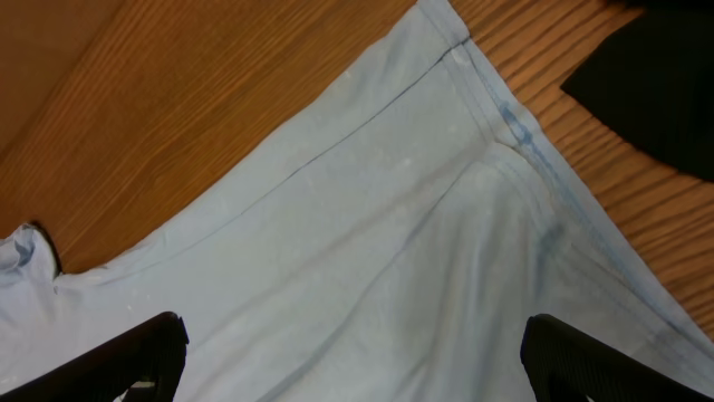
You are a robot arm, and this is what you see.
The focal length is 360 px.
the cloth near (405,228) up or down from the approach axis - down
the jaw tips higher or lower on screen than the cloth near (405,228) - lower
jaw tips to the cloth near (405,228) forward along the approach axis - 15.0 centimeters
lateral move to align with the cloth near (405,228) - right by 3.5 centimeters
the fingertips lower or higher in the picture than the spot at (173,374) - higher
